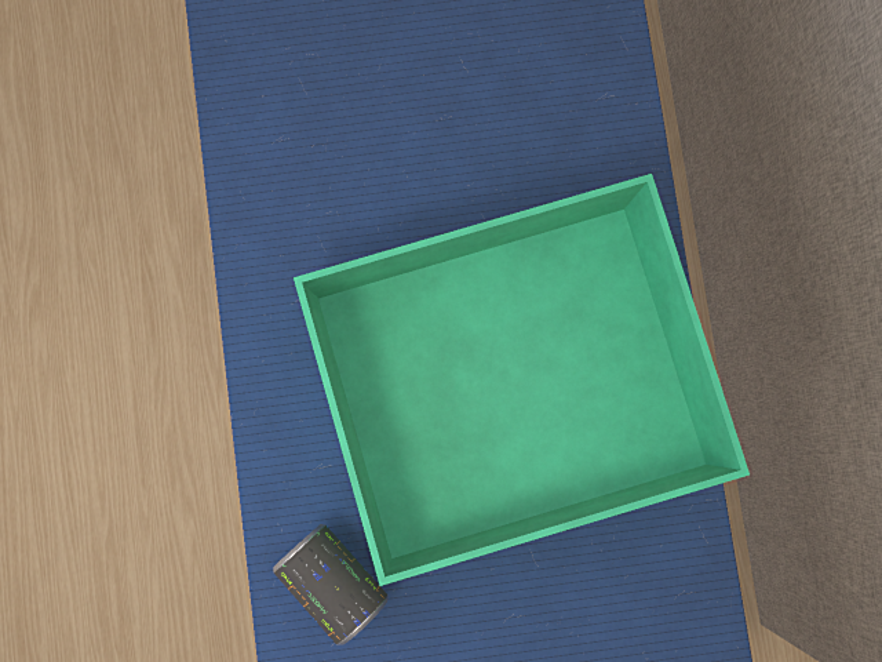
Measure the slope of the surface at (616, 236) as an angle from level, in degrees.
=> 0°.
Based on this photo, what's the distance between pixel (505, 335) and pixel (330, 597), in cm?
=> 34.4 cm.
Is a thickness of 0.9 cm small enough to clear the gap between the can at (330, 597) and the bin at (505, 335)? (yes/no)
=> Yes.
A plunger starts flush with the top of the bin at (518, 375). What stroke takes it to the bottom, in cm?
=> 12.0 cm.
